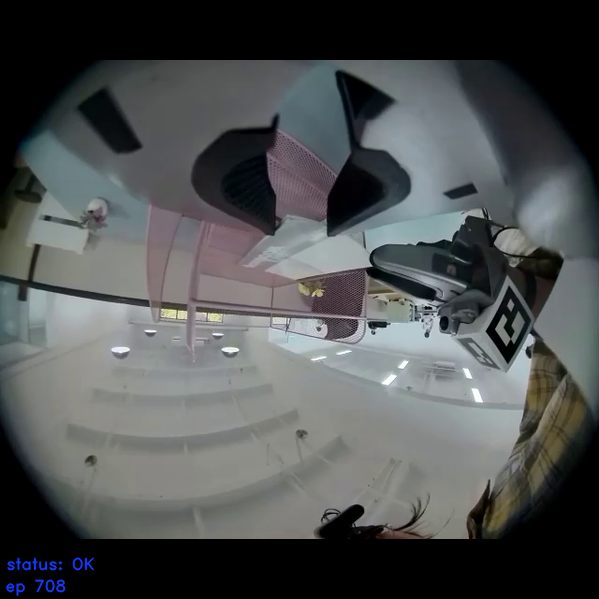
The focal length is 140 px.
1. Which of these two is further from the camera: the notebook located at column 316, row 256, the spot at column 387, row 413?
the spot at column 387, row 413
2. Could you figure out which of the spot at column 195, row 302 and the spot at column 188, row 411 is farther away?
the spot at column 188, row 411
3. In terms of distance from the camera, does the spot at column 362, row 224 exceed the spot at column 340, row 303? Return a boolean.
false
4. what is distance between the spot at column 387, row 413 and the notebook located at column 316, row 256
2994 millimetres
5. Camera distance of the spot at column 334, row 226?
83 millimetres
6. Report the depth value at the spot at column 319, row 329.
285 millimetres
